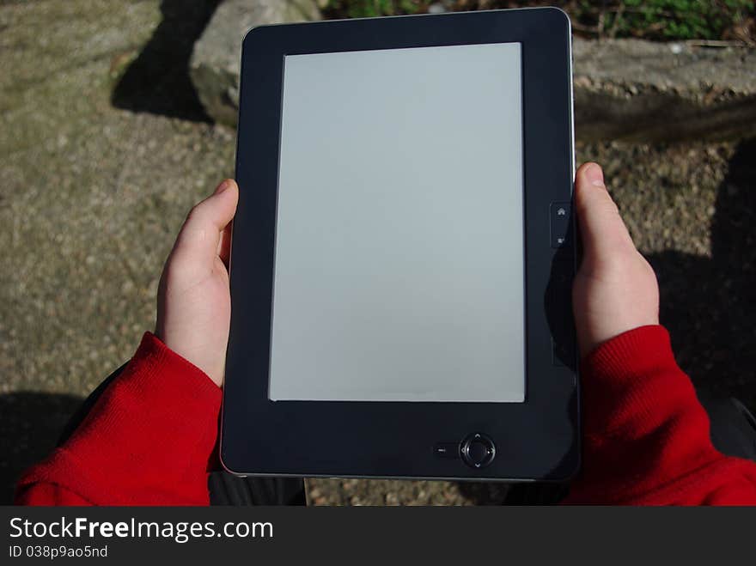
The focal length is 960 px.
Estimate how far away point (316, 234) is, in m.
0.544
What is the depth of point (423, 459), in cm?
51.4
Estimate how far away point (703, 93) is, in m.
0.725
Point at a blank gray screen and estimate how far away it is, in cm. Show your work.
Position in the image: (400, 226)
Edges: (390, 398), (413, 48)
Size in the image = √((413 - 390)² + (398 - 48)²) = 351 px
True size ≈ 19.7 cm
Depth = focal length · true size / size in the image = 960 · 19.7 / 351 = 53.9 cm
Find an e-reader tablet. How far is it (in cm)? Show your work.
Position in the image: (403, 249)
Edges: (389, 476), (420, 15)
Size in the image = √((420 - 389)² + (476 - 15)²) = 462 px
True size ≈ 25.7 cm
Depth = focal length · true size / size in the image = 960 · 25.7 / 462 = 53.4 cm
